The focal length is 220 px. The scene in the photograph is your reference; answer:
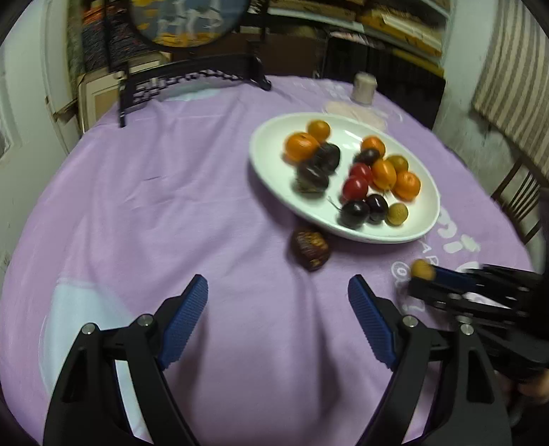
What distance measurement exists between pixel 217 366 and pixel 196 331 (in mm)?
31

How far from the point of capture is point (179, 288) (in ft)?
0.516

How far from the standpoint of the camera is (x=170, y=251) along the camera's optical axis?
179 millimetres

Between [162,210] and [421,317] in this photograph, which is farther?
[162,210]

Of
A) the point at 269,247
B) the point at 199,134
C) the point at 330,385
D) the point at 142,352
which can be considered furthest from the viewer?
the point at 199,134

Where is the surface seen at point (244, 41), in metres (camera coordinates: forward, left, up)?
(0.862, 0.167, 0.975)

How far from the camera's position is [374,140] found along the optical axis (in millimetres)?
276

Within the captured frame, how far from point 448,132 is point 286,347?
1860 mm

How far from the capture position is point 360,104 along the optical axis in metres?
0.516

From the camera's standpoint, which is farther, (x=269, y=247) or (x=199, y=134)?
(x=199, y=134)

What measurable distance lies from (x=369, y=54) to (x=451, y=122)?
1376mm

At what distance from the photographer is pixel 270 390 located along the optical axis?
0.118m

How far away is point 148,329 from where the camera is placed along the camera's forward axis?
2.62 inches

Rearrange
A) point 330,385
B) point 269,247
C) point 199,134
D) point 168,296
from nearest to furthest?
1. point 330,385
2. point 168,296
3. point 269,247
4. point 199,134

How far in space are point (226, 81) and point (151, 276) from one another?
1.788 ft

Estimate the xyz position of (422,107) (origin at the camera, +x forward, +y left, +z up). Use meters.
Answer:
(1.139, -1.071, 0.826)

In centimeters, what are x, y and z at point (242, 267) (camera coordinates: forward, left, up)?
(17.9, 2.7, -3.7)

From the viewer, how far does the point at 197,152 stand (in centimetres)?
27.7

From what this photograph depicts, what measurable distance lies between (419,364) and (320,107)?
1.672 feet

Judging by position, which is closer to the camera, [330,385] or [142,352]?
[142,352]

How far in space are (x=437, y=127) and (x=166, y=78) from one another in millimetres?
1827

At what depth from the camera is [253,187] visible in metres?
0.244

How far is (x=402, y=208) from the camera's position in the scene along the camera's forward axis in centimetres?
21.2
